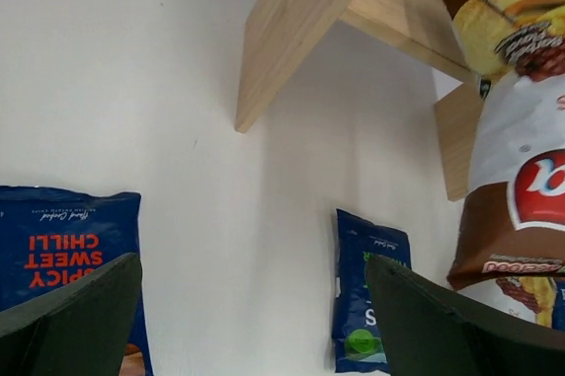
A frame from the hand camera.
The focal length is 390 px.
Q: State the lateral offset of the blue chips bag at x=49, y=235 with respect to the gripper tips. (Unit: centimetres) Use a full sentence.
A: Centering the tool tip on the blue chips bag at x=49, y=235 calls for a sideways translation of 18.6 cm left.
